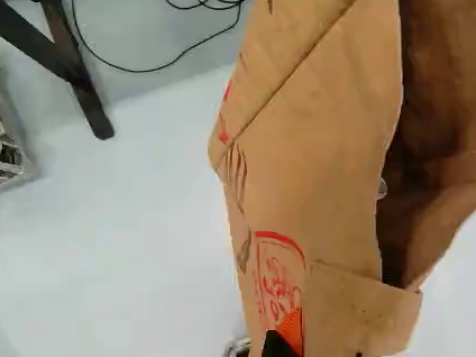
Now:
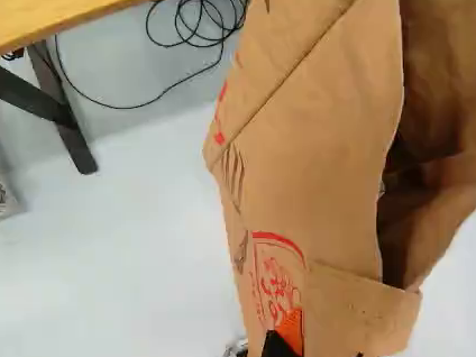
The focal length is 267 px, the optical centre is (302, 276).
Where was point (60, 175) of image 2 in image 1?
[77, 140]
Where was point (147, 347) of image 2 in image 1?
[164, 318]
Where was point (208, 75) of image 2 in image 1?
[225, 37]
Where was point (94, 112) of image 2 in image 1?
[112, 76]
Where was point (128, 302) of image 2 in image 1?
[145, 272]
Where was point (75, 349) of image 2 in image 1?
[92, 320]
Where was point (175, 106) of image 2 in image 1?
[192, 69]
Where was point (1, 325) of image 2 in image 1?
[16, 295]
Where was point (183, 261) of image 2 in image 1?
[200, 229]
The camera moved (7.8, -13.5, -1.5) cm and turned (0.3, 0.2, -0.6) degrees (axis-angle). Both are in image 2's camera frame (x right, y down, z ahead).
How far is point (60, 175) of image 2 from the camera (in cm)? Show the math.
Same point in image 1: (77, 140)
Lens distortion: too large to triangulate
Depth ≈ 104.9 cm
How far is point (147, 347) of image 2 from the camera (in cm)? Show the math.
Same point in image 1: (164, 318)
Lens distortion: small
Without the rotation = (164, 318) rotated by (-0.3, -0.2, 0.6) degrees = (162, 318)
Shift in y = 318 - 347 = -29 px
Pixels from centre = 318 - 276 = 42 px
Depth = (focal length · move down - pixels from centre · move ahead) / shift = (267 · (-13.5) - 42 · (-1.5)) / (-29) = (-3604.5 - (-63)) / (-29) = -3541.5 / (-29) = 122.1 cm
